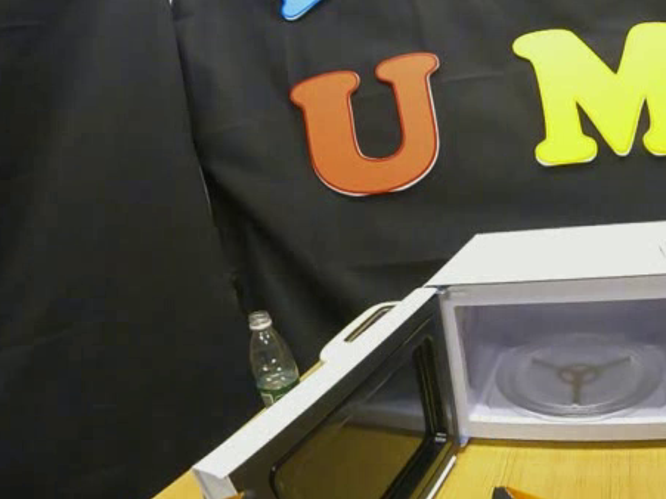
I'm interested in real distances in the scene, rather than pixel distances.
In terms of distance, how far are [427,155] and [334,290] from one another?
35.3cm

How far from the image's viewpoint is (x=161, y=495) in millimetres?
524

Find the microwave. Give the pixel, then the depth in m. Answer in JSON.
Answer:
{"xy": [625, 265], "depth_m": 0.412}

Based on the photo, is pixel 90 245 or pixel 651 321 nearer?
pixel 651 321

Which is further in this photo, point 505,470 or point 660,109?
point 660,109

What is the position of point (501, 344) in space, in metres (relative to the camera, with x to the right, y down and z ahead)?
(0.245, 0.156, 0.642)

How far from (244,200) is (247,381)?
1.489 feet

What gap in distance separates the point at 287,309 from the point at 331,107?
19.39 inches

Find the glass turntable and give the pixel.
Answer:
[573,374]

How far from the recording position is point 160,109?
916 millimetres

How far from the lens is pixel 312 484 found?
0.960 feet

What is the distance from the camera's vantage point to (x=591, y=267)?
42.8cm

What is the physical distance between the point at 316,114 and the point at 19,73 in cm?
63.9

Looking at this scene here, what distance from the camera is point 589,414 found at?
1.492 feet

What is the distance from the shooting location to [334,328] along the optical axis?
0.99 metres

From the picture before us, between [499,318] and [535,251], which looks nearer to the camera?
[535,251]

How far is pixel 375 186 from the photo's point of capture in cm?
88.8

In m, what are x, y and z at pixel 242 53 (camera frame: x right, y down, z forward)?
(-0.202, -0.480, 0.929)

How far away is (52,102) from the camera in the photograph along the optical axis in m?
0.79
